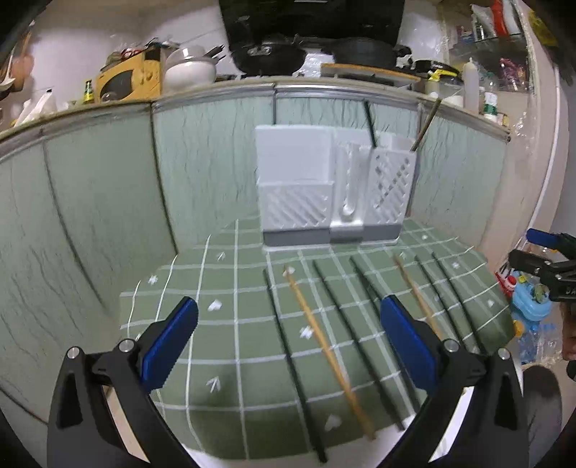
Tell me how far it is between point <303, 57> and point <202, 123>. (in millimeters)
527mm
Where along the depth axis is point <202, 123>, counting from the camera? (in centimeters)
61cm
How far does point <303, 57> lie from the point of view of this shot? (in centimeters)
70cm
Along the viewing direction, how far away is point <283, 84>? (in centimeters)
53cm
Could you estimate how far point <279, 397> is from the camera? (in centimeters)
16cm
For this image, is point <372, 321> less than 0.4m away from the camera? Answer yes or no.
yes
